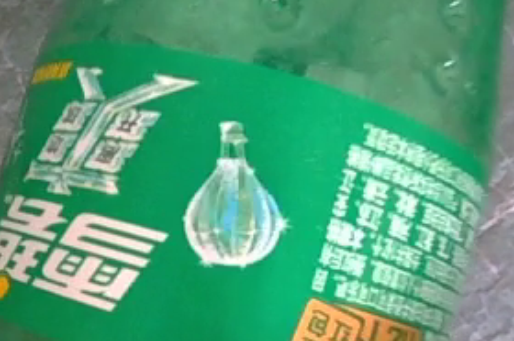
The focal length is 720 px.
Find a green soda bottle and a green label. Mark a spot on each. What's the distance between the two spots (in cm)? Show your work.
Green soda bottle: at (199, 336), depth ~ 6.8 cm
Green label: at (248, 233), depth ~ 6.9 cm
Gap in the image plane ~ 1.1 cm
Depth gap = 6.9 - 6.8 = 0.1 cm
Total distance = sqrt(gap in the image plane**2 + depth gap**2) = sqrt(1.1**2 + 0.1**2) = 1.1 cm
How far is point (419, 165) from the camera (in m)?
0.074
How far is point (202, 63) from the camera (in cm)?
7.3
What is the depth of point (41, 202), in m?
0.077
